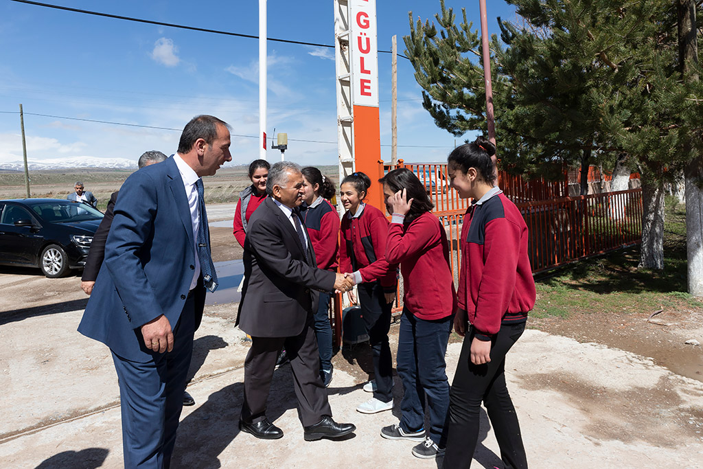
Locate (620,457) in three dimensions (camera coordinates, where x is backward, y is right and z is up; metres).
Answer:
(-2.93, 1.70, -1.40)

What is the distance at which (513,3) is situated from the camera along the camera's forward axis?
6652 millimetres

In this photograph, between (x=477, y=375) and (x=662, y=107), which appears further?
(x=662, y=107)

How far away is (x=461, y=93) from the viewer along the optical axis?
32.6 feet

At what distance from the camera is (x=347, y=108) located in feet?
18.2

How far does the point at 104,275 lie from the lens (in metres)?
2.37

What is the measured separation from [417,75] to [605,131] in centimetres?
531

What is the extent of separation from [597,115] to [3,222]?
11749 mm

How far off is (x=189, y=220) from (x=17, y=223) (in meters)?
9.58

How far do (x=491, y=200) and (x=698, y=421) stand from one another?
8.58 feet

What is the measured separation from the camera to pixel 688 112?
568 cm

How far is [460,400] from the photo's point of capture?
2.43 metres

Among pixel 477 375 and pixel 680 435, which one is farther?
pixel 680 435

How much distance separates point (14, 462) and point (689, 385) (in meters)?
5.22

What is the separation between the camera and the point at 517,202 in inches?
335

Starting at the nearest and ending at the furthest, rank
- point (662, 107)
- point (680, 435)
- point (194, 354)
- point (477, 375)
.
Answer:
point (477, 375) < point (680, 435) < point (194, 354) < point (662, 107)

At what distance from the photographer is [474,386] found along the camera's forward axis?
2.40 meters

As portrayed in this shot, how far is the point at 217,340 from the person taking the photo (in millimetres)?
5441

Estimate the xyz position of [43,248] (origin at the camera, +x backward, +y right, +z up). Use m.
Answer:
(-9.88, -6.54, -0.29)

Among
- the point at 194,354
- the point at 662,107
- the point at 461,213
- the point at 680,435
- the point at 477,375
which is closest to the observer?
the point at 477,375

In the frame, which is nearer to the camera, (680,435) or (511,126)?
(680,435)

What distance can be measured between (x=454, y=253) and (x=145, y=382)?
23.7ft

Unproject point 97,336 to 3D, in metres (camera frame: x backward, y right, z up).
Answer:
(-2.32, -1.27, -0.51)
